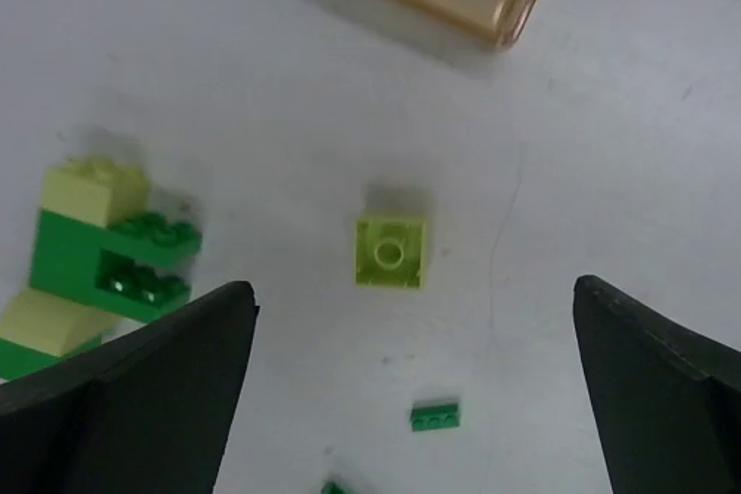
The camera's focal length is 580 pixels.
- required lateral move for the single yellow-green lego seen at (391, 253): left
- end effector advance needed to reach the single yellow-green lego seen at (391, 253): 7 cm
